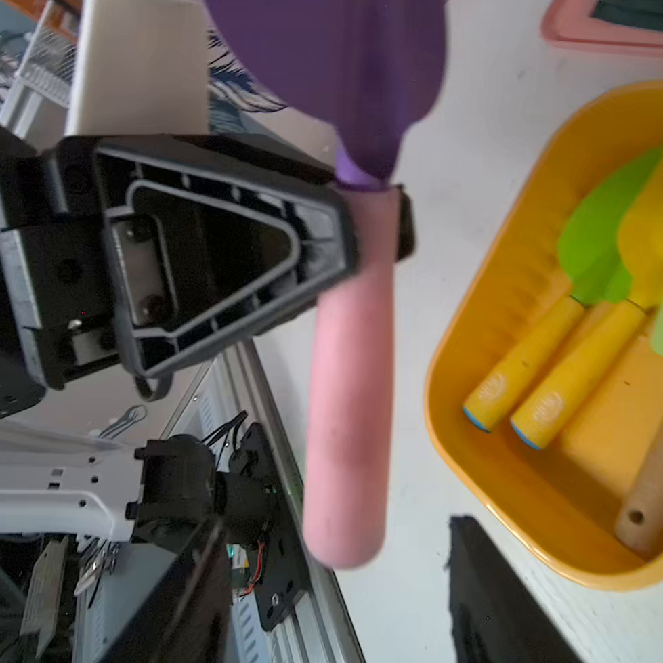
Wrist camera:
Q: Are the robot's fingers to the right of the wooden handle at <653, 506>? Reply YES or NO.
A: NO
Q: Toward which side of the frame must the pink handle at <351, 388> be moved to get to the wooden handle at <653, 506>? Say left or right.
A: right
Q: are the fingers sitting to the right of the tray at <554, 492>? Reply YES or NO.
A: NO
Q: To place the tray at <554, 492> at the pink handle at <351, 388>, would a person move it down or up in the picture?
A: up
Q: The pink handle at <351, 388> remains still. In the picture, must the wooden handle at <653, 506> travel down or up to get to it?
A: up
